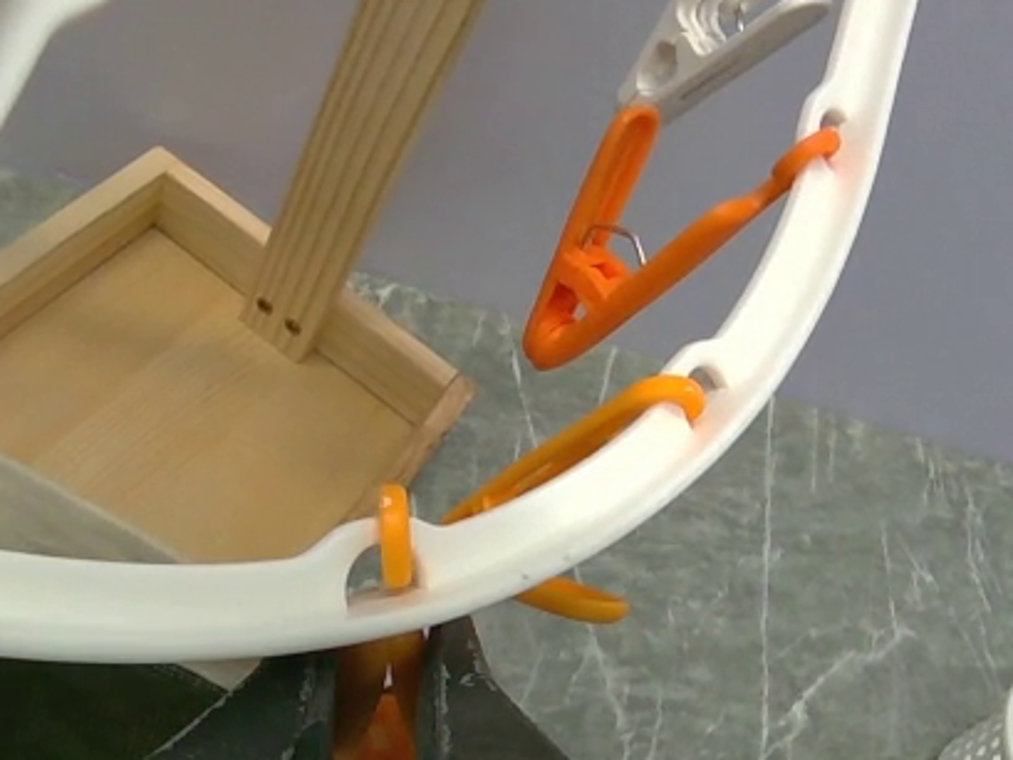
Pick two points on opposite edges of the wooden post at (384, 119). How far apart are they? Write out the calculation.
True span ≈ 4.9 cm
Edge pixels: (324, 93), (417, 134)
Span in pixels = sqrt((417 - 324)^2 + (134 - 93)^2) = 102 px
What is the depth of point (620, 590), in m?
0.618
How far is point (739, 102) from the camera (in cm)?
55.2
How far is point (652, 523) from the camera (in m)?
0.658
